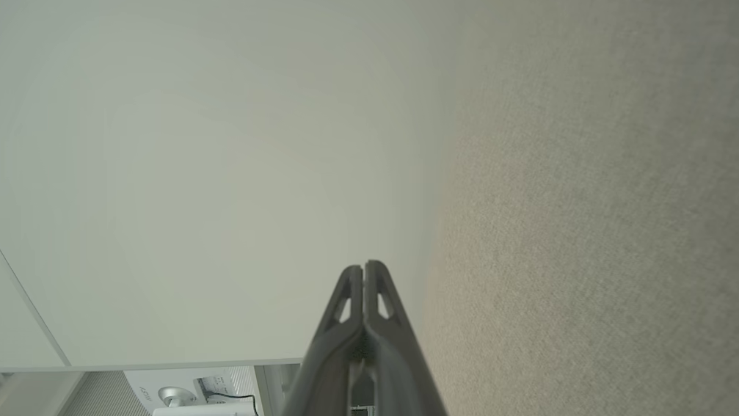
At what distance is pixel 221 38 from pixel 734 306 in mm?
548

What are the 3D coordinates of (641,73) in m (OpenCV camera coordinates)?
(0.109, -0.054, 0.149)

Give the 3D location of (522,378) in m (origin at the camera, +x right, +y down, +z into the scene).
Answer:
(0.100, 0.111, 0.226)

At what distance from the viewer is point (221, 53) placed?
495 millimetres

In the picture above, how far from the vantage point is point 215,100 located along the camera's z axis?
1.725 ft

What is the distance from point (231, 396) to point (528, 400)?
1.30 meters

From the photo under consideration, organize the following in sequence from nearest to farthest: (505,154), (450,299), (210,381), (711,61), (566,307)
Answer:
(711,61) → (566,307) → (505,154) → (450,299) → (210,381)

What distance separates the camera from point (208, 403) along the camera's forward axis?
1.22 meters

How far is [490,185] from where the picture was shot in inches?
11.16

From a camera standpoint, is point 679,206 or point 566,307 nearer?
point 679,206

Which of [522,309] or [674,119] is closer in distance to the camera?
[674,119]

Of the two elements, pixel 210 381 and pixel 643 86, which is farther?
pixel 210 381

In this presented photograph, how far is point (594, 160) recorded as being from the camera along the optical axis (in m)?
0.17

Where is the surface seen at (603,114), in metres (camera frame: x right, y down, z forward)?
(0.106, -0.042, 0.169)

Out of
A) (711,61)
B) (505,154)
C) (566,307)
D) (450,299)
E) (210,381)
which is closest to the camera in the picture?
(711,61)

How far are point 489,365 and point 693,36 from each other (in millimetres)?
234

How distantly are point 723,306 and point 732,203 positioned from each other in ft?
0.11

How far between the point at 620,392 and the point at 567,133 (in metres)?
0.13

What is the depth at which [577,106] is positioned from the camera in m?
0.19

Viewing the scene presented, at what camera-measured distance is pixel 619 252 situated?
0.16 meters

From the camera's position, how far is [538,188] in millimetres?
218

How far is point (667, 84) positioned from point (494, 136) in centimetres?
14.3

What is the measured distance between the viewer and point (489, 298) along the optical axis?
10.84 inches
